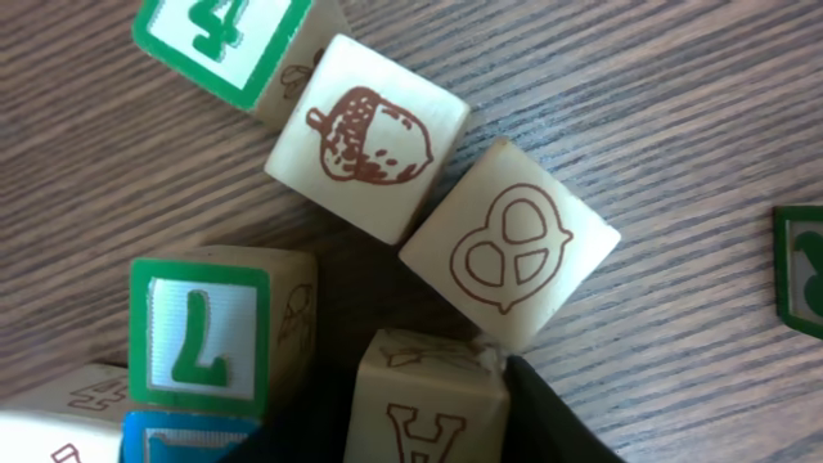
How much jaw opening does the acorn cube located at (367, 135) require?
I'd say 2.9 centimeters.
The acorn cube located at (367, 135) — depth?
Approximately 7.8 centimeters.
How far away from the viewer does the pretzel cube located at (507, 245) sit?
About 7.6 centimeters.
